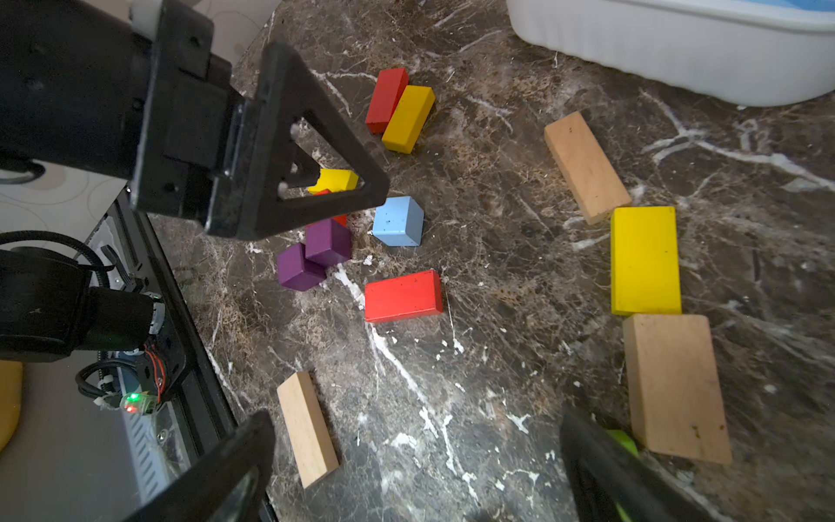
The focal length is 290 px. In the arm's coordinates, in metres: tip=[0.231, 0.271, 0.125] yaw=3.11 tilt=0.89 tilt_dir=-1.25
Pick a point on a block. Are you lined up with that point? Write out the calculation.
Block: pixel (676, 408)
Spot straight below the gripper: (485, 400)
Error right in the picture ~ 0.094 m
Error up in the picture ~ 0.002 m
Picture right, in the arm's axes = (cos(yaw), sin(yaw)) = (cos(3.11), sin(3.11)) = (-1.000, 0.032)
Picture up, in the arm's axes = (-sin(yaw), cos(yaw)) = (-0.032, -1.000)
Move = error right * picture right + error up * picture up = 0.094 * (-1.000, 0.032) + 0.002 * (-0.032, -1.000) = (-0.094, 0.001) m
Goal = tip + move = (0.231, 0.271) + (-0.094, 0.001) = (0.137, 0.272) m
Length of the move = sqrt((-0.094)**2 + 0.001**2) = 0.094 m
Lined up (within 0.02 m)? 0.094 >= 0.02, so no
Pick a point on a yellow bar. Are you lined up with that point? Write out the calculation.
Yellow bar: pixel (410, 115)
Spot straight below the gripper: (485, 400)
Error right in the picture ~ -0.049 m
Error up in the picture ~ 0.227 m
Picture right, in the arm's axes = (cos(yaw), sin(yaw)) = (cos(3.11), sin(3.11)) = (-1.000, 0.032)
Picture up, in the arm's axes = (-sin(yaw), cos(yaw)) = (-0.032, -1.000)
Move = error right * picture right + error up * picture up = -0.049 * (-1.000, 0.032) + 0.227 * (-0.032, -1.000) = (0.042, -0.229) m
Goal = tip + move = (0.231, 0.271) + (0.042, -0.229) = (0.273, 0.042) m
Length of the move = sqrt(0.042**2 + (-0.229)**2) = 0.233 m
Lined up (within 0.02 m)? 0.233 >= 0.02, so no
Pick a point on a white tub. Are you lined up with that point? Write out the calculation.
White tub: pixel (749, 53)
Spot straight below the gripper: (485, 400)
Error right in the picture ~ 0.156 m
Error up in the picture ~ 0.162 m
Picture right, in the arm's axes = (cos(yaw), sin(yaw)) = (cos(3.11), sin(3.11)) = (-1.000, 0.032)
Picture up, in the arm's axes = (-sin(yaw), cos(yaw)) = (-0.032, -1.000)
Move = error right * picture right + error up * picture up = 0.156 * (-1.000, 0.032) + 0.162 * (-0.032, -1.000) = (-0.161, -0.157) m
Goal = tip + move = (0.231, 0.271) + (-0.161, -0.157) = (0.070, 0.114) m
Length of the move = sqrt((-0.161)**2 + (-0.157)**2) = 0.225 m
Lined up (within 0.02 m)? 0.225 >= 0.02, so no
